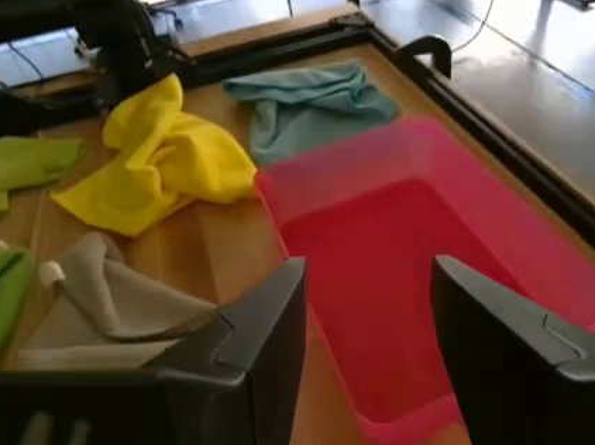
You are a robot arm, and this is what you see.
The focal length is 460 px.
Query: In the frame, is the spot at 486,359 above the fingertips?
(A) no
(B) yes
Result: (A)
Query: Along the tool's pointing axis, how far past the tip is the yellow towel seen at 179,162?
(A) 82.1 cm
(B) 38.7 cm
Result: (B)
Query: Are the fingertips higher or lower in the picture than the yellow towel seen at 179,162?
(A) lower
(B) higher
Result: (A)
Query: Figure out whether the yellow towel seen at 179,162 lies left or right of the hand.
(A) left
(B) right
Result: (A)
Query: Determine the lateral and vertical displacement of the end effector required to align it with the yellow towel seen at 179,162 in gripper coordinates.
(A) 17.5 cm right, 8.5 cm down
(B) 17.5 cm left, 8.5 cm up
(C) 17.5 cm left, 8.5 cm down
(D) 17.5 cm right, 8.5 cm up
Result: (C)
